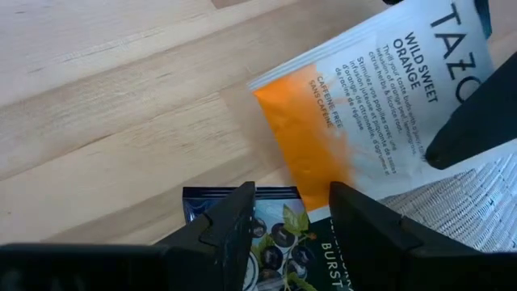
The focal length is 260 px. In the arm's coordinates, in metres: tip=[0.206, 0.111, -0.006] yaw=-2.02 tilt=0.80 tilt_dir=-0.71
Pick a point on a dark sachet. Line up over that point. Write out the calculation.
Dark sachet: at (279, 243)
Where the gripper would land: (280, 197)
Gap right in the picture: about 0.001 m
Gap up in the picture: about -0.020 m
Picture right, in the arm's axes = (cos(yaw), sin(yaw)) = (cos(-2.02), sin(-2.02)) = (-0.434, -0.901)
Picture up, in the arm's axes = (-sin(yaw), cos(yaw)) = (0.901, -0.434)
Move = gap right * picture right + gap up * picture up = 0.001 * (-0.434, -0.901) + (-0.020) * (0.901, -0.434) = (-0.018, 0.008) m
Target = tip + move = (0.206, 0.111) + (-0.018, 0.008) = (0.188, 0.119) m
Distance to move = sqrt((-0.018)^2 + 0.008^2) = 0.01970 m
Lined up already (within 0.02 m)? 0.01970 < 0.02, so yes
